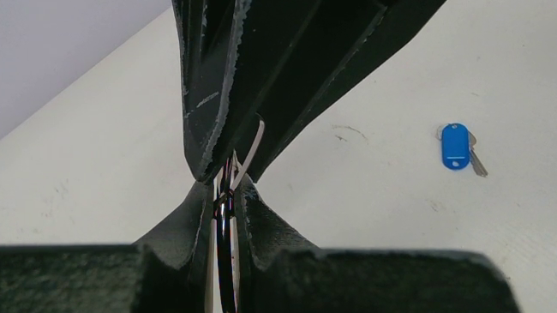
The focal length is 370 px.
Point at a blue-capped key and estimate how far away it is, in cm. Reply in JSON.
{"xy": [456, 135], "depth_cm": 35.8}
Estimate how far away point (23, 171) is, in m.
0.625
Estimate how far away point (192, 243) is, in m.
0.077
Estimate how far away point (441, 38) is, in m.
0.440
